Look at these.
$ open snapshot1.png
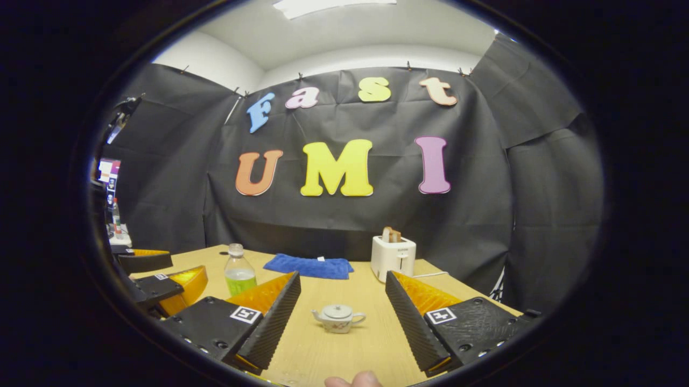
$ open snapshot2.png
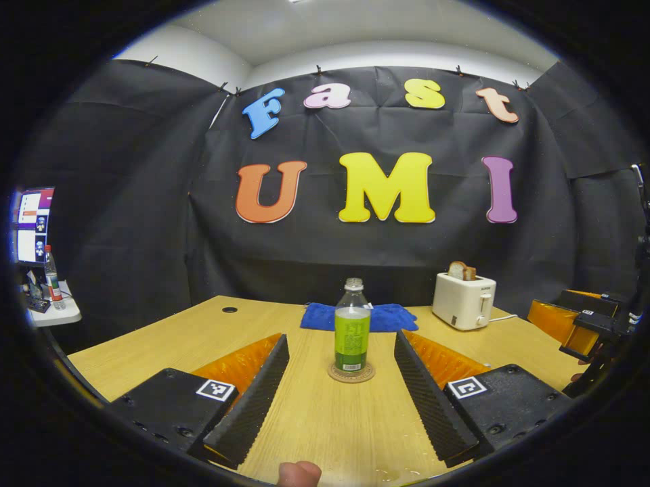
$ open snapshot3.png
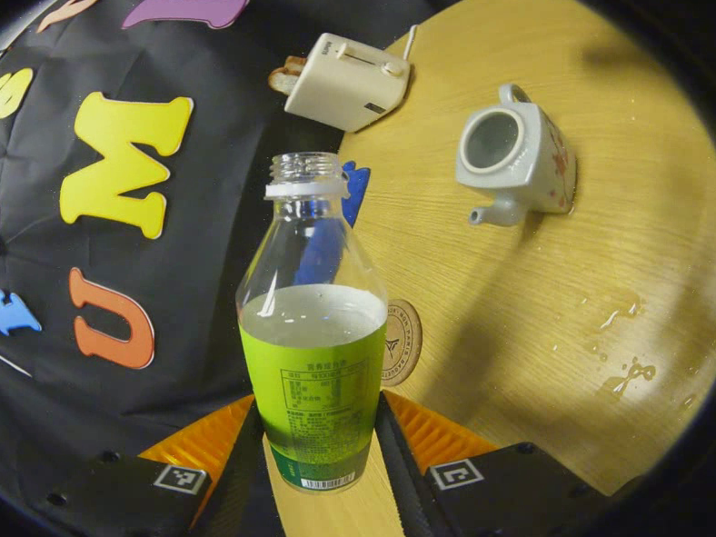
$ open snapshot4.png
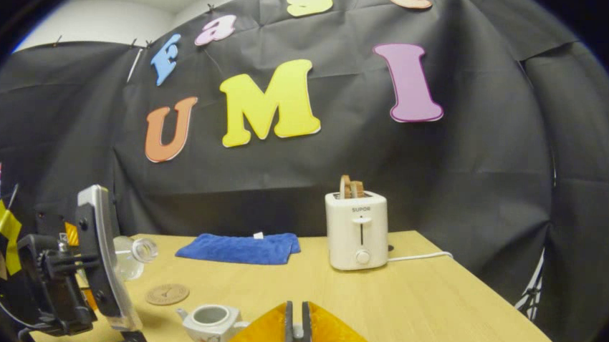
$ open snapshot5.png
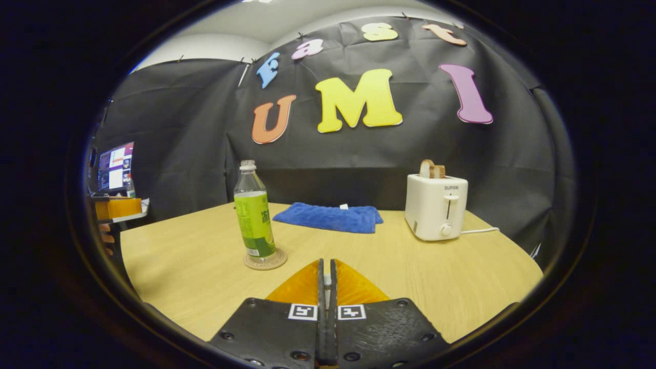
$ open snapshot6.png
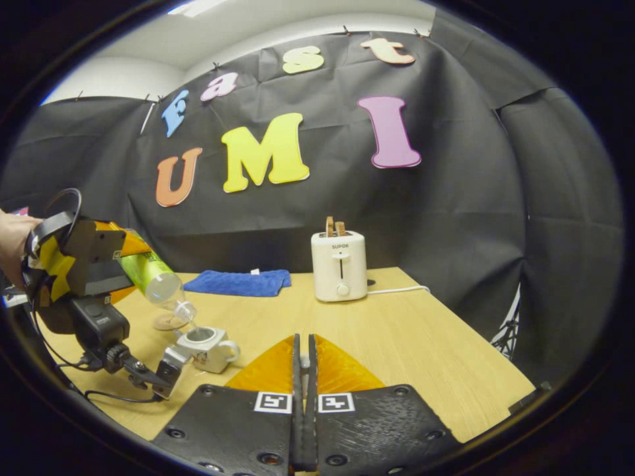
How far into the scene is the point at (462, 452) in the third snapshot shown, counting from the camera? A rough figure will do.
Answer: 80 mm
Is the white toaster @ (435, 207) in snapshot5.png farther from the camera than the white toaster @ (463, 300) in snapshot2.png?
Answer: no
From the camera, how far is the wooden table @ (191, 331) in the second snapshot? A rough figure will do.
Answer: 413 mm
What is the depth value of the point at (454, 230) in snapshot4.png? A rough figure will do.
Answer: 599 mm
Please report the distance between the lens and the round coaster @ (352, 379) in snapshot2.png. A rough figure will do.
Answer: 288 mm
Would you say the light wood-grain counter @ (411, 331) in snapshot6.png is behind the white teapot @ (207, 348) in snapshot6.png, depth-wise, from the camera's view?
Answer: yes
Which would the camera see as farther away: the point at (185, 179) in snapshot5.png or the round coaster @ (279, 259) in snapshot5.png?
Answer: the point at (185, 179) in snapshot5.png
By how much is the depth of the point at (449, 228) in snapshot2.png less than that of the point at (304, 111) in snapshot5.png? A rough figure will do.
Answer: 127 mm
